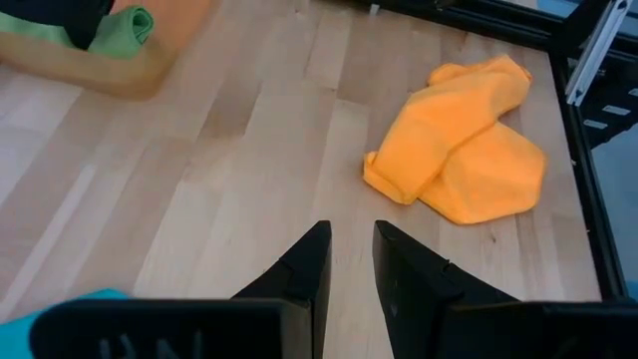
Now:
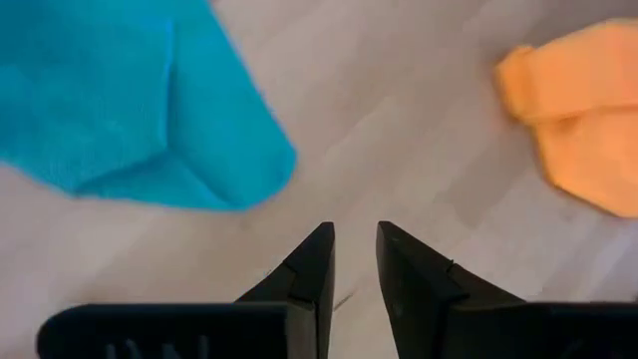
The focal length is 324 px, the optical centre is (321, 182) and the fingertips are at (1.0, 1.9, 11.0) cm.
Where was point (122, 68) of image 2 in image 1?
out of view
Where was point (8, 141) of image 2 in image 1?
out of view
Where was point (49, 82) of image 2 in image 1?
out of view
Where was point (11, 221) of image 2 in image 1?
out of view
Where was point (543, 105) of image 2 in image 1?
[413, 180]
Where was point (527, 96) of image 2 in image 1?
[395, 187]
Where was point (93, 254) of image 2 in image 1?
out of view
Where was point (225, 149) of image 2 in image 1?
out of view
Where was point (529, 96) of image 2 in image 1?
[396, 186]
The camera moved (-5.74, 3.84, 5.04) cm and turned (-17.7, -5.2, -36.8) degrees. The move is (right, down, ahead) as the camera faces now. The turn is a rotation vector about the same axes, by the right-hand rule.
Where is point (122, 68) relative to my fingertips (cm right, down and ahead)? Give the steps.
Match in image 1: out of view, so can't triangulate
Estimated depth ≈ 22.2 cm
Right of the camera ≈ -13.9 cm
Down from the camera ≈ -7.9 cm
From the fingertips = (right, down, depth) - fingertips = (-13.9, -7.9, 22.2) - (1.0, 1.9, 11.0) = (-14.9, -9.8, 11.2) cm
Would the fingertips close on that exact spot? no
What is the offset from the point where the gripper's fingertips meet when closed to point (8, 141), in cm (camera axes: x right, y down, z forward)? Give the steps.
Match in image 1: out of view, so can't triangulate
Estimated depth ≈ 20.8 cm
Right of the camera ≈ -20.4 cm
Down from the camera ≈ -2.7 cm
From the fingertips = (right, down, depth) - fingertips = (-20.4, -2.7, 20.8) - (1.0, 1.9, 11.0) = (-21.4, -4.6, 9.8) cm
Would the fingertips close on that exact spot? no
